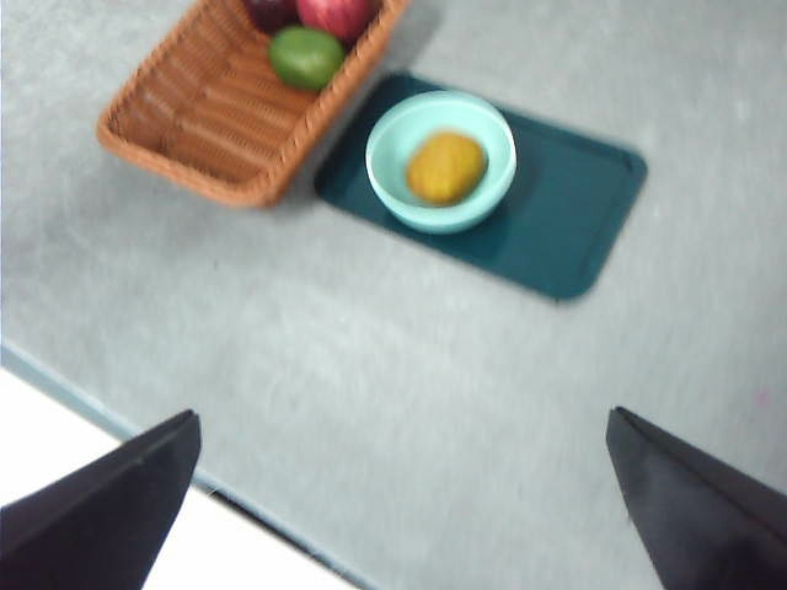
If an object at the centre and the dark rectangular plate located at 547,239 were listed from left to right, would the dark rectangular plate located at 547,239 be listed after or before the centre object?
After
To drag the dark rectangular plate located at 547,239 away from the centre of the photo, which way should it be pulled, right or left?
Right
